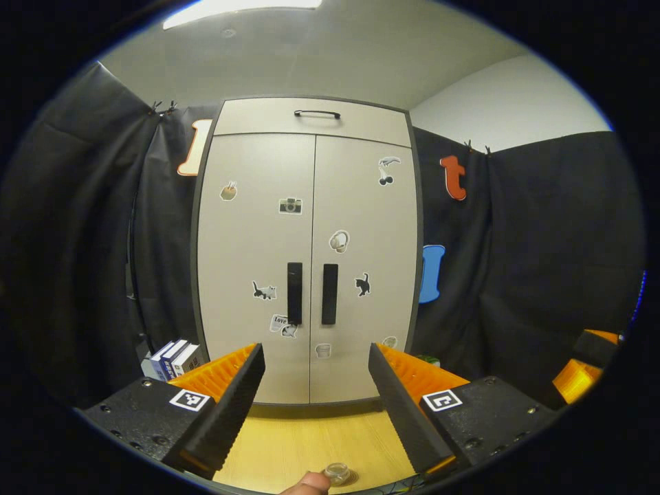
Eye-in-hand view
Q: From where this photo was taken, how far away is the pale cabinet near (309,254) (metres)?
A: about 0.435 metres
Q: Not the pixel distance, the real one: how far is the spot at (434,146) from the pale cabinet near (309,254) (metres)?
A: about 0.937 metres
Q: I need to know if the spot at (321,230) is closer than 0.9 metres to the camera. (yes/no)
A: yes
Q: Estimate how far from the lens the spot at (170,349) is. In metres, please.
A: about 0.478 metres
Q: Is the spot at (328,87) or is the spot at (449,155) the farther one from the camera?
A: the spot at (328,87)
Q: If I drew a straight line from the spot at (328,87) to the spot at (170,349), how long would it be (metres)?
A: about 2.615 metres
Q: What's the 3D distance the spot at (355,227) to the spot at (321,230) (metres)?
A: about 0.072 metres
